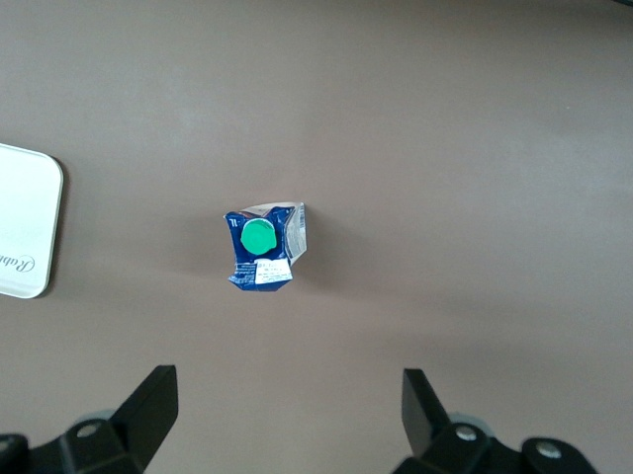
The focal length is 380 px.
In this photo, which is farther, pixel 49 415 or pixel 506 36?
pixel 49 415

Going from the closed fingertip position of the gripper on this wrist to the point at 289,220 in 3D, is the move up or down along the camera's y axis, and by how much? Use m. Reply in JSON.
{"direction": "up", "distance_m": 0.079}

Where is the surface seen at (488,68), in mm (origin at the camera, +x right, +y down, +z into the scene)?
(232, -233, 521)

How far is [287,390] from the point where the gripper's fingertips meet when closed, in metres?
0.46

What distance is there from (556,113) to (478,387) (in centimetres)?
41.4

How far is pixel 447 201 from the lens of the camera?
545 millimetres

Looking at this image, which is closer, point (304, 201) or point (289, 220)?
point (289, 220)

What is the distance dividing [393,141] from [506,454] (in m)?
0.48

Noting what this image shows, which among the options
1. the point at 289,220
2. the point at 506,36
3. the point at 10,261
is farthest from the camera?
the point at 10,261

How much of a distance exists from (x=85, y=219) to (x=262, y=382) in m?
0.36

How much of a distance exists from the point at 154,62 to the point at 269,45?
0.536ft

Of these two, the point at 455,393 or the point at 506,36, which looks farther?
the point at 455,393

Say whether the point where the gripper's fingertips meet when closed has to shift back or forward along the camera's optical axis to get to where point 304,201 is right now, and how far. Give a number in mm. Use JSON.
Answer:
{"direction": "forward", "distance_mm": 388}

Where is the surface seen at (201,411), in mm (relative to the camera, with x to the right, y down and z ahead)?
(-185, 272, 598)

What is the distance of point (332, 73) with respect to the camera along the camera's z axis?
1.730 ft

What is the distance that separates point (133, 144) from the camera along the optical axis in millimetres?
547

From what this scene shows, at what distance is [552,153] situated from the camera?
1.747ft

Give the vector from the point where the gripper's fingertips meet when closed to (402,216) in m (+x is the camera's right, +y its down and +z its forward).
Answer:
(0.130, -0.091, 0.386)

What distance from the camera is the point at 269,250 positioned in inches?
14.40

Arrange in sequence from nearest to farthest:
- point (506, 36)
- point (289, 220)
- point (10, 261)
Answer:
point (289, 220)
point (506, 36)
point (10, 261)

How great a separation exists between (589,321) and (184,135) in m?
0.65

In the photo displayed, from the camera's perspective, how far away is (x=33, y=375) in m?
0.60

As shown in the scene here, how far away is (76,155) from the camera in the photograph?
0.55m

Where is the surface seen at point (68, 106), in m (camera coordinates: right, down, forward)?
(-0.359, -0.190, 0.543)

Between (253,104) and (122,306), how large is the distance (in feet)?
1.19

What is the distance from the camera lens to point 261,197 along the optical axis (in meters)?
0.55

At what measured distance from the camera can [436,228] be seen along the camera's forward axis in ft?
1.81
